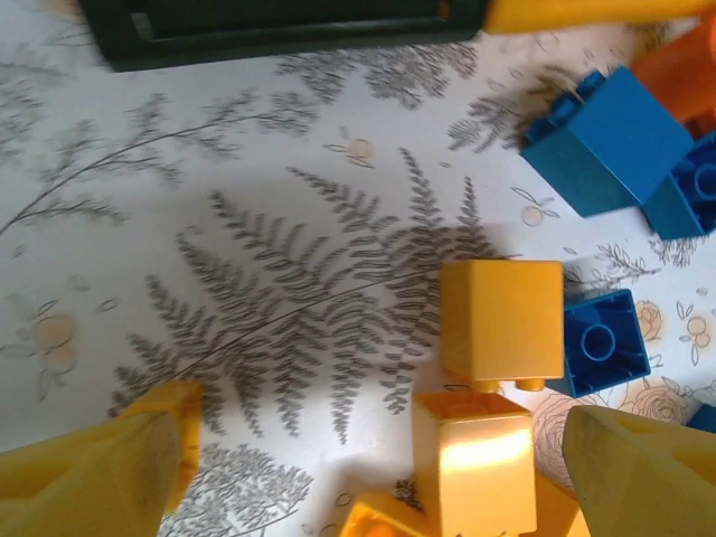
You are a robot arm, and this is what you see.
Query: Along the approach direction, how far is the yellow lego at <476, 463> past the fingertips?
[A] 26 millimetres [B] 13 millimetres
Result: A
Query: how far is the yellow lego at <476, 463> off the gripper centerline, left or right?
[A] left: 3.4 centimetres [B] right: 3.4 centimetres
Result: B
